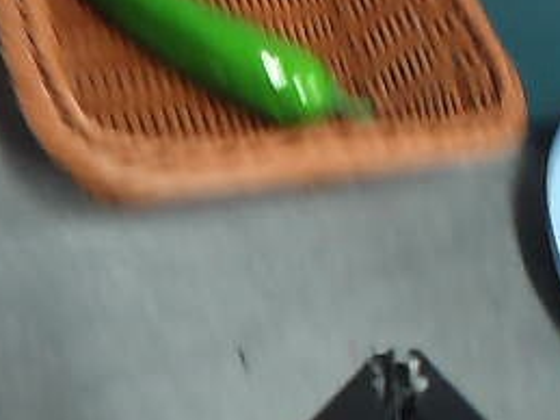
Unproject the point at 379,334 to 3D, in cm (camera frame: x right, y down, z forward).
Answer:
(3.8, 4.8, 37.7)

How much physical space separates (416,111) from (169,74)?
0.101m

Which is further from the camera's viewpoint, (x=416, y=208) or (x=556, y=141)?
(x=556, y=141)

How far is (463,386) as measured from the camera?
0.377m

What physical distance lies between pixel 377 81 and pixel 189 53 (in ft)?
0.280

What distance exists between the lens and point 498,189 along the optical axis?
1.442 ft

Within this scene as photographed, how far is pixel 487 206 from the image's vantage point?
1.416 ft

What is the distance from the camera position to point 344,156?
0.336m

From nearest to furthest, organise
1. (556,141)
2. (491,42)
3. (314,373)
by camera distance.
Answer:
(314,373)
(491,42)
(556,141)

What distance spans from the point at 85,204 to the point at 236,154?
2.87 inches

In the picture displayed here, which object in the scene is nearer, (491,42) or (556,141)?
(491,42)

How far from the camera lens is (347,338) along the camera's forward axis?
0.371 m

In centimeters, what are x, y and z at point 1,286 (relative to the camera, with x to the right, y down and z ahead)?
(-9.1, 2.5, 33.8)

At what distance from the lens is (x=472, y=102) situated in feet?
1.270

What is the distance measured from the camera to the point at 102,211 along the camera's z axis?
365 millimetres

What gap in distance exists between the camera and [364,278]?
1.273 ft

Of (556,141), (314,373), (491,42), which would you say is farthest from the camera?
(556,141)

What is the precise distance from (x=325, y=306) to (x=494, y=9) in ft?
0.703

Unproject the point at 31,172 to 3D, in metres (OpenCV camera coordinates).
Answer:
(-0.088, -0.014, 0.365)

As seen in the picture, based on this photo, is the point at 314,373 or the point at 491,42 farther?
the point at 491,42

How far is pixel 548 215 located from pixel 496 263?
0.033 metres

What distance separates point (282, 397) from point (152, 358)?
0.154 feet

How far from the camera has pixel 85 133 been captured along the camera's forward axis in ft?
1.009
